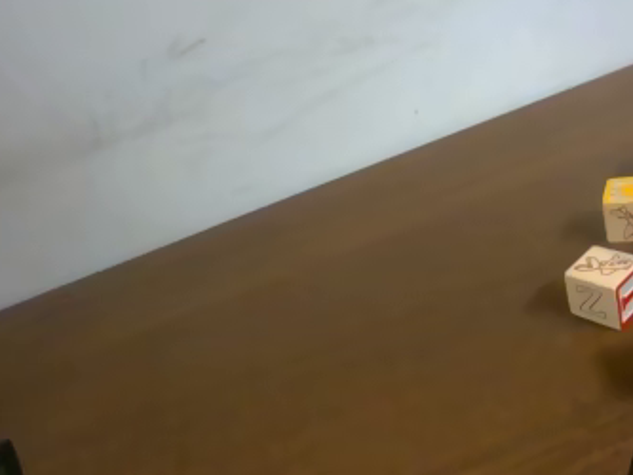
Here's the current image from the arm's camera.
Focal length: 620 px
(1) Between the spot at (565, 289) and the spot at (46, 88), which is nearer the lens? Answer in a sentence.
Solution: The spot at (565, 289) is closer to the camera.
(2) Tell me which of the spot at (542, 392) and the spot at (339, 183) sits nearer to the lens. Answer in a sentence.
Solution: The spot at (542, 392) is nearer.
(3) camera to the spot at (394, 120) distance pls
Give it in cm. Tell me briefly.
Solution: Approximately 61.9cm.
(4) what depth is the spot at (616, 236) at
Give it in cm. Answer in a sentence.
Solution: It's 38.6cm away.
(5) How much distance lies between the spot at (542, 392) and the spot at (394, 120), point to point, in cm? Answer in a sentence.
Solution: That's roughly 36.7cm.
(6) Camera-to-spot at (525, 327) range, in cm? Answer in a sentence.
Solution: It's about 35.4cm away.
